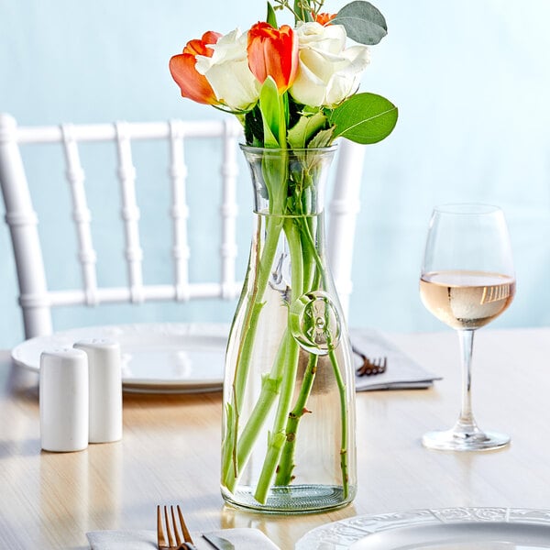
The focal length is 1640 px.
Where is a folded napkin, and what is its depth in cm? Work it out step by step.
Position in the image: (395, 367)
Edges: (351, 341), (429, 387)
Size in the image = √((429 - 351)² + (387 - 341)²) = 91 px
Real size ≈ 8.5 cm
Depth = focal length · real size / size in the image = 1640 · 8.5 / 91 = 153.2 cm
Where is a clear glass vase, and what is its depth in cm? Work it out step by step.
Position in the image: (290, 352)
Edges: (290, 151), (290, 511)
Size in the image = 511 - 151 = 360 px
Real size ≈ 26.0 cm
Depth = focal length · real size / size in the image = 1640 · 26.0 / 360 = 118.4 cm
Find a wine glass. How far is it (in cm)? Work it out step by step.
Position in the image: (466, 298)
Edges: (464, 450), (467, 204)
Size in the image = √((467 - 464)² + (450 - 204)²) = 246 px
Real size ≈ 19.9 cm
Depth = focal length · real size / size in the image = 1640 · 19.9 / 246 = 132.7 cm
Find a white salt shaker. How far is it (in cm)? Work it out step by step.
Position in the image: (104, 389)
Edges: (100, 339), (107, 442)
Size in the image = √((107 - 100)² + (442 - 339)²) = 103 px
Real size ≈ 8.6 cm
Depth = focal length · real size / size in the image = 1640 · 8.6 / 103 = 136.9 cm
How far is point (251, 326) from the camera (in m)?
1.187
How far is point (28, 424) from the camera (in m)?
1.410
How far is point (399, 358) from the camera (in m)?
1.585
